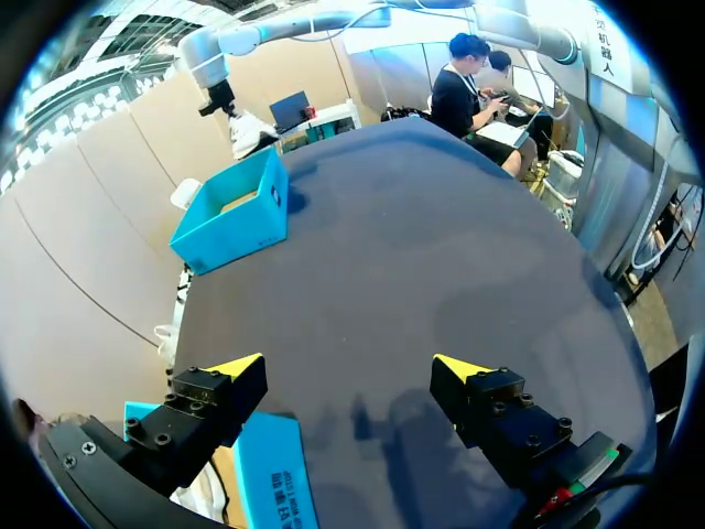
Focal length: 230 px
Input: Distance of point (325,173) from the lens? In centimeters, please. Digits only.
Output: 73.0
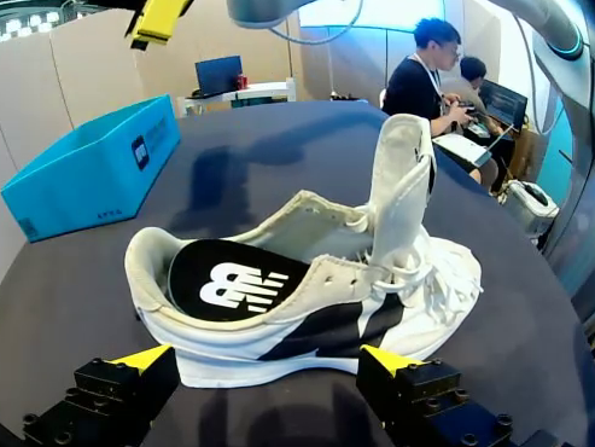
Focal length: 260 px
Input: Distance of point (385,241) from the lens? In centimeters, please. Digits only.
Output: 11.9
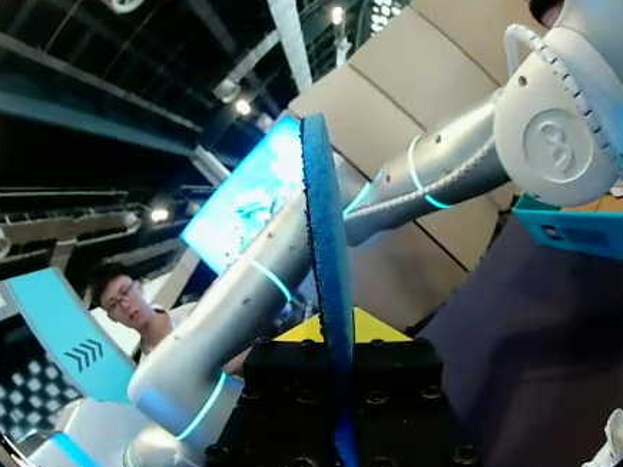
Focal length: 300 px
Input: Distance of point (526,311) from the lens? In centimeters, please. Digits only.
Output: 55.6
